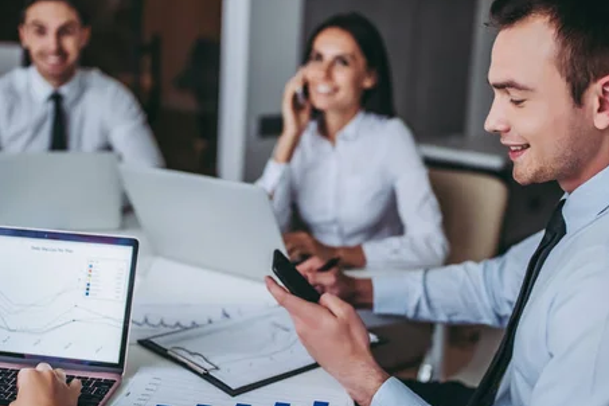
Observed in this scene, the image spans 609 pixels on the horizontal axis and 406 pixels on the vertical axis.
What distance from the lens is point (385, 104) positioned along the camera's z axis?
2.48 m

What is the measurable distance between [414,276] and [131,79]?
3.82 meters

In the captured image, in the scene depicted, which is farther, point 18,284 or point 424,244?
point 424,244

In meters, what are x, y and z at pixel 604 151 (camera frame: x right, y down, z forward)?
(0.43, -0.07, 1.10)

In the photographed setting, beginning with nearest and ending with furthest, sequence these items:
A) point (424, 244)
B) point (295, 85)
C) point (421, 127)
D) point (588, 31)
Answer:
1. point (588, 31)
2. point (424, 244)
3. point (295, 85)
4. point (421, 127)

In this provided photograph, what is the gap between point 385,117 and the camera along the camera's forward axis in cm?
246

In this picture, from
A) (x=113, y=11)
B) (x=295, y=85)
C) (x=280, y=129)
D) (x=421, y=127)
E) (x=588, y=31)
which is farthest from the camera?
(x=113, y=11)

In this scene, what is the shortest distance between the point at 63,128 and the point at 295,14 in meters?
0.97

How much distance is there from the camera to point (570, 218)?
46.1 inches

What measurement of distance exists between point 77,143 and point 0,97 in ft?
1.01

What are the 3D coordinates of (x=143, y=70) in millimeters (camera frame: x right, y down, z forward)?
(-1094, -899, 5049)

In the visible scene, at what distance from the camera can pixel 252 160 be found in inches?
113

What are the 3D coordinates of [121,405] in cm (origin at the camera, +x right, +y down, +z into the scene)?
(-26, 29, 105)

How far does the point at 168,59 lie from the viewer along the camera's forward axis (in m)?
5.12

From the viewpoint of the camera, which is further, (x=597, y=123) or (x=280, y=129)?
(x=280, y=129)

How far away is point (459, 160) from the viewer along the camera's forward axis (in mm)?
3551

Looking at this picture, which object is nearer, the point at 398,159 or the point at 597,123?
the point at 597,123

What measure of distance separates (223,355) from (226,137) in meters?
1.72

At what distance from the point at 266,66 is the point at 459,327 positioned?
4.00 ft

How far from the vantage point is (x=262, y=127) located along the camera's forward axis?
2.88m

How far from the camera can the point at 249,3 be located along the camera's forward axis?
270 cm

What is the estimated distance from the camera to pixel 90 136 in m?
2.73

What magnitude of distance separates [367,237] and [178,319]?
1.09 metres
